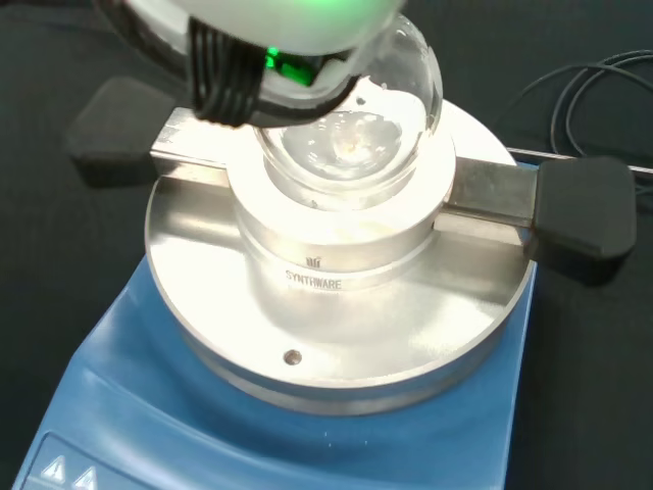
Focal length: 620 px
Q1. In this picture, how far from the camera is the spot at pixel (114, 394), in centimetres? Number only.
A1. 22.4

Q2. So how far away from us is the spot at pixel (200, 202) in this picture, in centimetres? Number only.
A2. 23.3

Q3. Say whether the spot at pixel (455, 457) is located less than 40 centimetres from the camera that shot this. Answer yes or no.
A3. yes

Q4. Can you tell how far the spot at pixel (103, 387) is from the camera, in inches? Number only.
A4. 8.9

